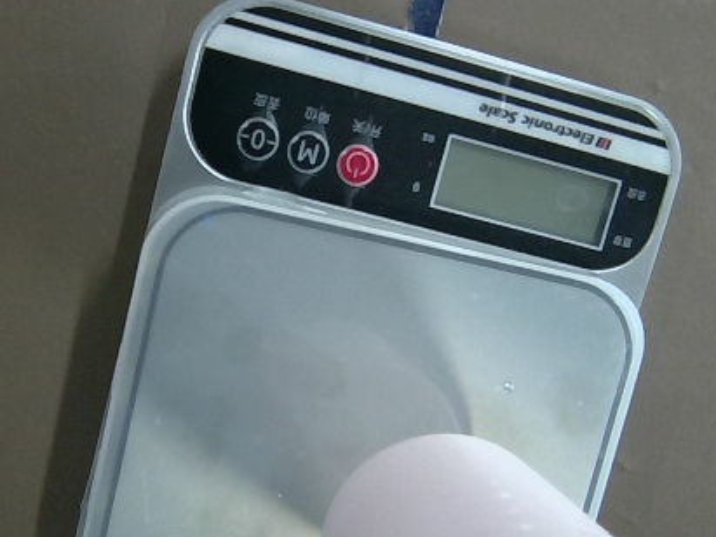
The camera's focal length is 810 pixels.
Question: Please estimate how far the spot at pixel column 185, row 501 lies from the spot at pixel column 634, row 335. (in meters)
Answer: approx 0.135 metres

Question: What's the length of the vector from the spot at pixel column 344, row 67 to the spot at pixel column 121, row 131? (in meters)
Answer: The distance is about 0.068 metres.

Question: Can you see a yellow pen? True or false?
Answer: False

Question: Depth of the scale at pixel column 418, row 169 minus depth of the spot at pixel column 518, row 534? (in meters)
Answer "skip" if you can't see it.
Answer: The scale at pixel column 418, row 169 is 0.080 metres farther back.

